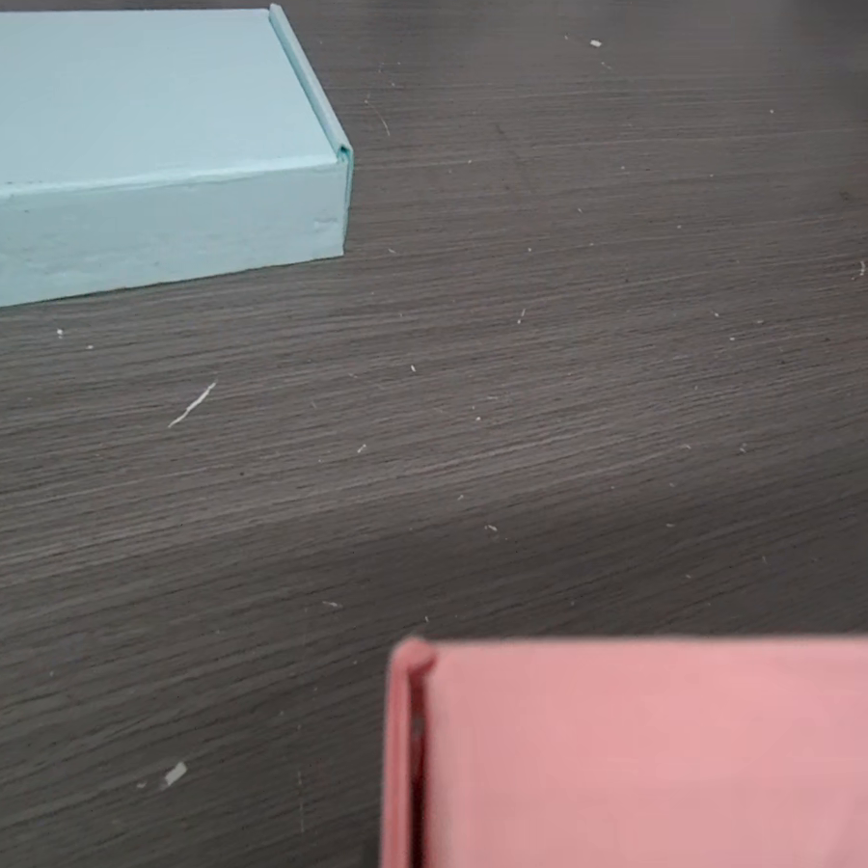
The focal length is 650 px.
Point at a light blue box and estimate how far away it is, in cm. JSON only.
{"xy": [105, 149], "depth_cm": 22.4}
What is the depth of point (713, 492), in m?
0.250
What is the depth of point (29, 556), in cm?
19.5
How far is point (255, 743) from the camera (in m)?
0.180
